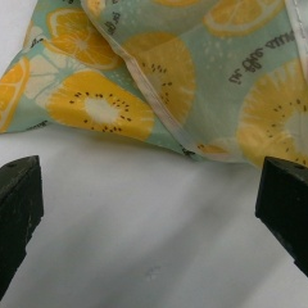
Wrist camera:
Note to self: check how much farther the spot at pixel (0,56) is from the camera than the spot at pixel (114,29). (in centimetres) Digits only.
3.5
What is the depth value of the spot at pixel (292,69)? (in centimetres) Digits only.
9.9
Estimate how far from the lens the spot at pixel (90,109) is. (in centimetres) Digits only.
12.1
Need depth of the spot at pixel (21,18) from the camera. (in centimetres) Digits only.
17.4
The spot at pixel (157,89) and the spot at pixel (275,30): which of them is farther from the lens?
spot at pixel (157,89)
